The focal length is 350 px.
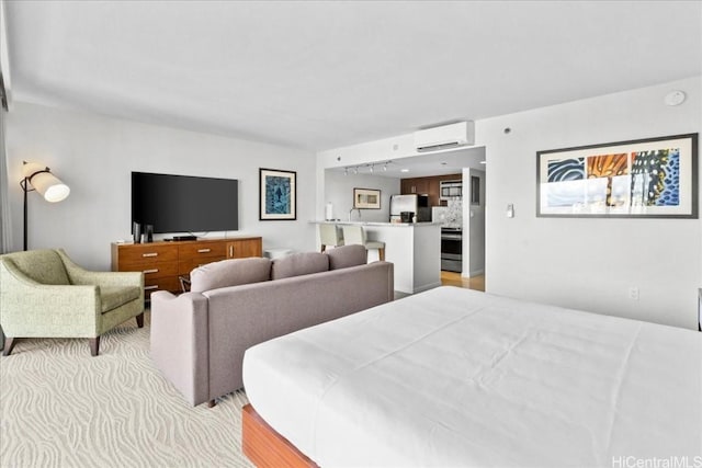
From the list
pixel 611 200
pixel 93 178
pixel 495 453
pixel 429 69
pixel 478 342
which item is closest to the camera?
pixel 495 453

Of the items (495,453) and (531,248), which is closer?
(495,453)

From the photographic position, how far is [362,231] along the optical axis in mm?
5566

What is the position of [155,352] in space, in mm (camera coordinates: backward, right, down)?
(-2564, -1418, 858)

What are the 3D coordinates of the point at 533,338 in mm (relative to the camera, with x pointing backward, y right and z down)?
(-1664, 858, 490)

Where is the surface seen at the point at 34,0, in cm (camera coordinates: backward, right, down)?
(-203, -181, -134)

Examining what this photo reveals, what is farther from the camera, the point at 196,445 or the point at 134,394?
the point at 134,394

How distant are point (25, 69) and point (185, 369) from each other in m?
2.93

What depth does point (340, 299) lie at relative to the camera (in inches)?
113

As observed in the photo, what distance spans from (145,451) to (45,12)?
259cm

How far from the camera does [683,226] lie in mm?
3207

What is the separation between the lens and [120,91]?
346cm

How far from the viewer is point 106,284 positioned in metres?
3.57

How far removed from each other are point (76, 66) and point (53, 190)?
144 cm

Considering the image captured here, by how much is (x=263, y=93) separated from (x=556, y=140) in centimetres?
318

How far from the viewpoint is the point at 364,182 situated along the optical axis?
8078 mm

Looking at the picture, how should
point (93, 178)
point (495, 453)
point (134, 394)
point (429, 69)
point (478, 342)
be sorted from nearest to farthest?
1. point (495, 453)
2. point (478, 342)
3. point (134, 394)
4. point (429, 69)
5. point (93, 178)

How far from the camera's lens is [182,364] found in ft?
7.06

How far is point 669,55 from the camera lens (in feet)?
8.84

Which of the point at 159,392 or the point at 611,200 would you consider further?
the point at 611,200

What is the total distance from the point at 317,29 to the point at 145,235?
359 cm

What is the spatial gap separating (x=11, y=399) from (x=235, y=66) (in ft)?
9.06

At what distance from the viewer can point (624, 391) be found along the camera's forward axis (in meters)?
1.16
